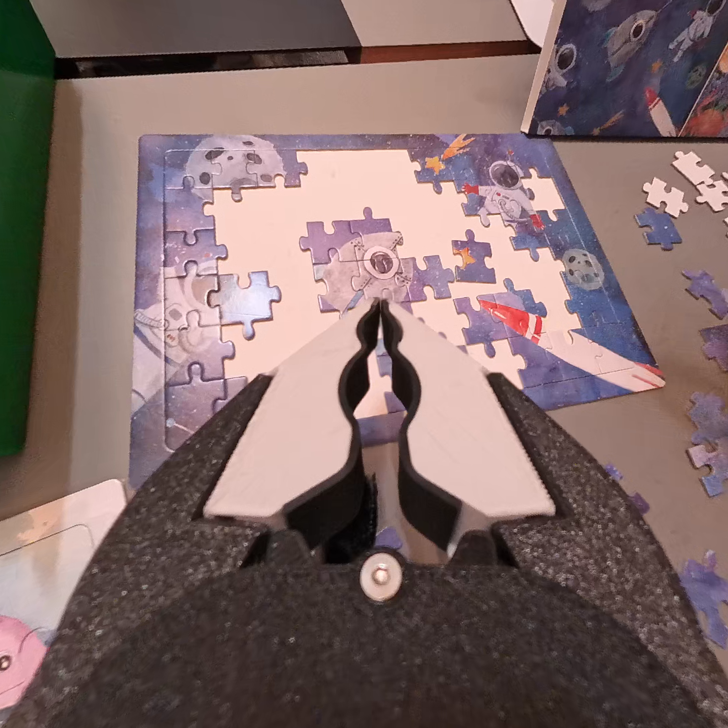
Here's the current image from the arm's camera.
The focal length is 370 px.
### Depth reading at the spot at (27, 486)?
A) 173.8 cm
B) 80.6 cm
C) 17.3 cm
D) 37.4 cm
C

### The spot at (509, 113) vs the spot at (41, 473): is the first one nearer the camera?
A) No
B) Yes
A

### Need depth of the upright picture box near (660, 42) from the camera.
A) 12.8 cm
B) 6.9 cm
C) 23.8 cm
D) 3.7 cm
C

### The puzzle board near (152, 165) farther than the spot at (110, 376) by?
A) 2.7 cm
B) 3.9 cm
B

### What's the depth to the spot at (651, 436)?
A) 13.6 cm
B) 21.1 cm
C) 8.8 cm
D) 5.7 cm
B

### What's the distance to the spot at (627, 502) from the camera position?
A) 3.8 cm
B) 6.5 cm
B

